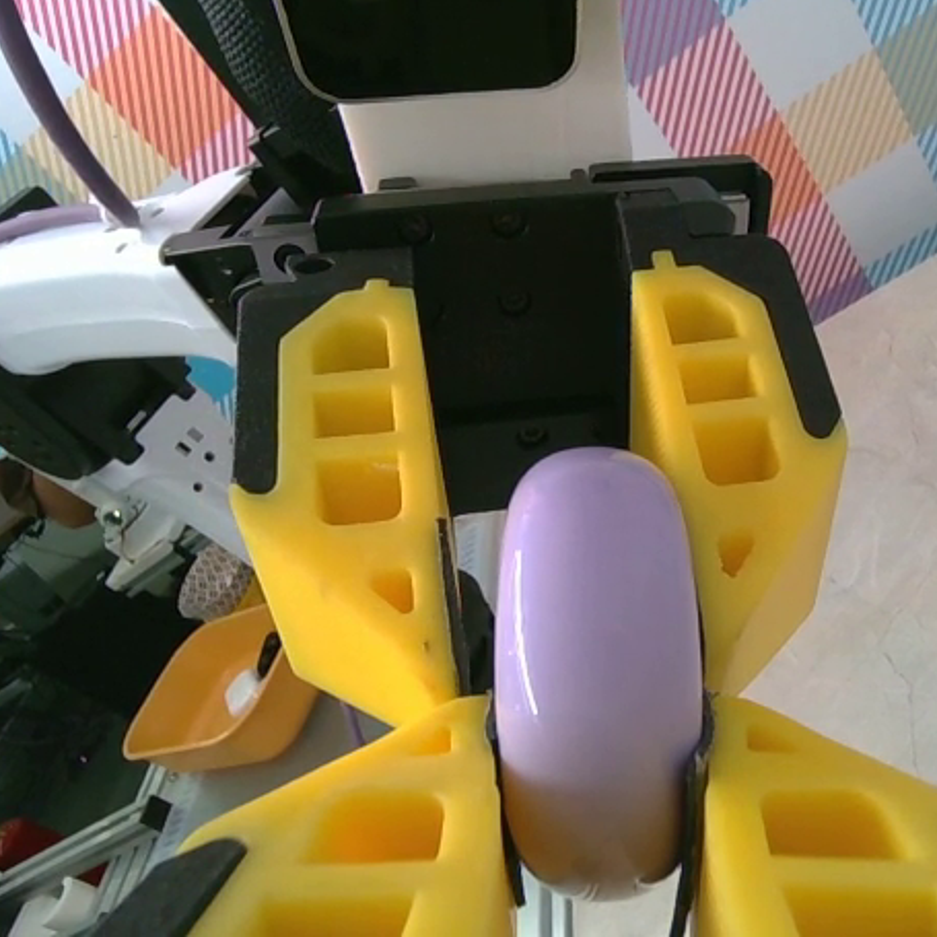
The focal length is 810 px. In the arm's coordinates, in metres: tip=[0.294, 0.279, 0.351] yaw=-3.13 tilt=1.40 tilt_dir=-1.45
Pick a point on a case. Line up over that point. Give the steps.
Case: pixel (596, 651)
Spot straight below the gripper: (602, 750)
Error right in the image: about 0.014 m
Error up in the image: about -0.005 m, ignoring height (the point only appears above the landing spot because of the viewpoint)
Image right, in the arm's axes = (cos(yaw), sin(yaw)) = (cos(-3.13), sin(-3.13)) = (-1.000, -0.012)
Image up, in the arm's axes = (-sin(yaw), cos(yaw)) = (0.012, -1.000)
Move = error right * image right + error up * image up = 0.014 * (-1.000, -0.012) + (-0.005) * (0.012, -1.000) = (-0.014, 0.005) m
Target = tip + move = (0.294, 0.279) + (-0.014, 0.005) = (0.280, 0.284) m
Distance to move = sqrt((-0.014)^2 + 0.005^2) = 0.015 m
Lined up already (within 0.02 m)? 0.015 < 0.02, so yes
